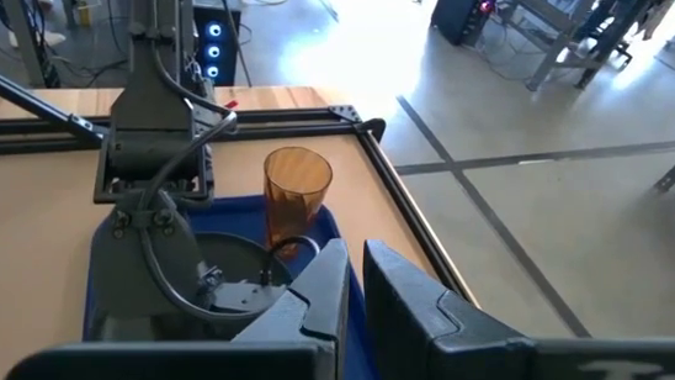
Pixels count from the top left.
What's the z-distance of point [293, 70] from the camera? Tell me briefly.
The estimated depth of point [293, 70] from the camera is 2995 millimeters.
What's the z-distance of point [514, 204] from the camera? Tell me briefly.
The estimated depth of point [514, 204] from the camera is 2413 millimeters.
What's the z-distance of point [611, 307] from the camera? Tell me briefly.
The estimated depth of point [611, 307] from the camera is 1977 millimeters.
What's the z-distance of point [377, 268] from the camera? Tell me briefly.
The estimated depth of point [377, 268] from the camera is 88 millimeters.
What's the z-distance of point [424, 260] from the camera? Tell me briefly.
The estimated depth of point [424, 260] from the camera is 704 millimeters.
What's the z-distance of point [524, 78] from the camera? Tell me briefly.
The estimated depth of point [524, 78] from the camera is 3737 millimeters.
